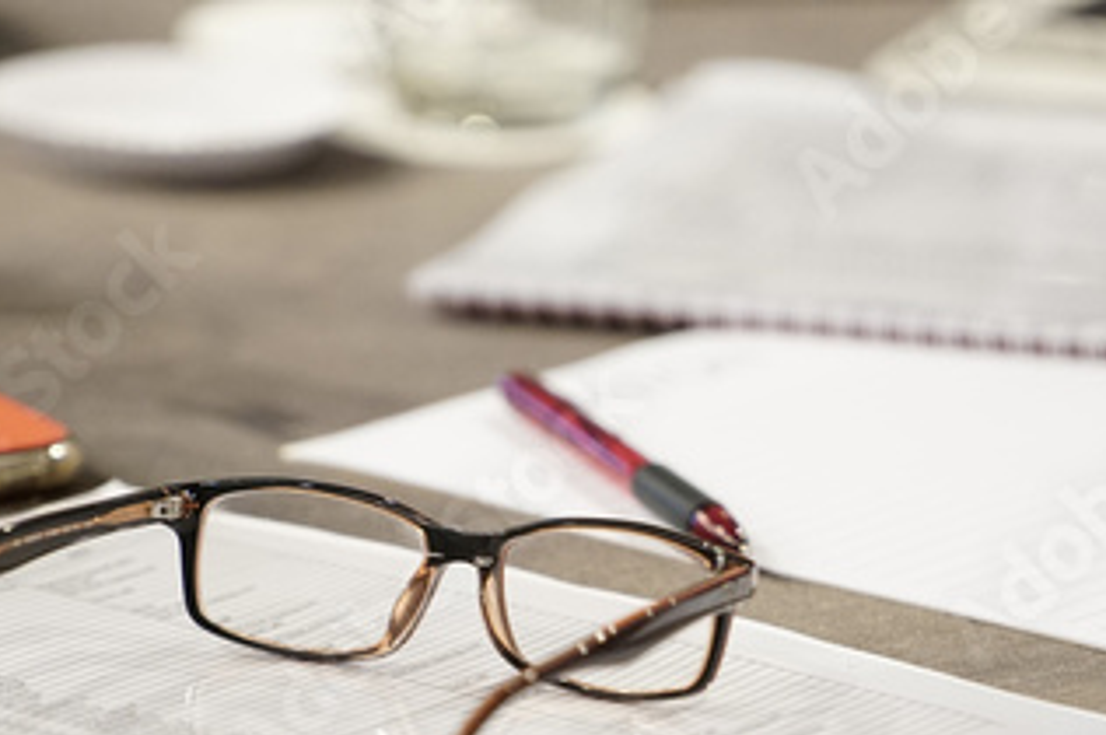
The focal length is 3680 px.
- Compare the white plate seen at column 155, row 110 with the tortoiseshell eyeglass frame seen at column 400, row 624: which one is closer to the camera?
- The tortoiseshell eyeglass frame is closest.
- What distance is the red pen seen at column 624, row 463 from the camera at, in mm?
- It's 943 mm away.
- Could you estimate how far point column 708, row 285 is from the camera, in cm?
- It's about 113.4 cm away.
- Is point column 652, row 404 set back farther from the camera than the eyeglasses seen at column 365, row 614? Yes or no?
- yes
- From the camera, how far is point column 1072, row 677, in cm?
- The depth is 83.5 cm.
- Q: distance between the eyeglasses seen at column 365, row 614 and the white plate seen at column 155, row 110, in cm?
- I'd say 54.4 cm.
